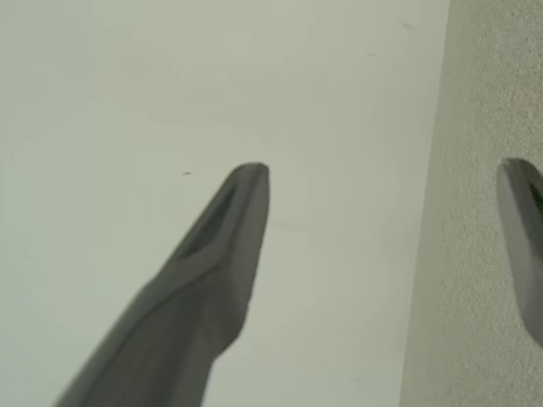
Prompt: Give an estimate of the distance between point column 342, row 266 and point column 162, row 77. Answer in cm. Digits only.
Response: 33.8

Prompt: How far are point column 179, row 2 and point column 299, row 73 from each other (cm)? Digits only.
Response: 13.7

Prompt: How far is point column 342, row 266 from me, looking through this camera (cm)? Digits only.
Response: 79.1

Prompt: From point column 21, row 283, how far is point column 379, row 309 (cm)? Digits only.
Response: 47.4

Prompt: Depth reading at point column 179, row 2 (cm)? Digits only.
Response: 59.3

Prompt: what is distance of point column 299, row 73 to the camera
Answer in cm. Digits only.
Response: 62.8

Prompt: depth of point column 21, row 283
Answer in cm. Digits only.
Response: 83.1

